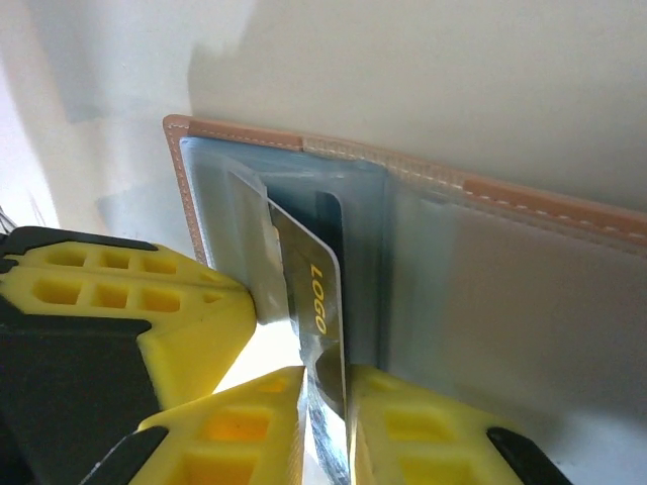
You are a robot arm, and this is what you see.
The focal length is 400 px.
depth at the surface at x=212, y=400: 0.072 m
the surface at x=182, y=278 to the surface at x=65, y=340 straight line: 0.038 m
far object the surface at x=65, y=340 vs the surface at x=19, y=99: The surface at x=19, y=99
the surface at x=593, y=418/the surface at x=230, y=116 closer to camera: The surface at x=593, y=418
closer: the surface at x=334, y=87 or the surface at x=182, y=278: The surface at x=334, y=87
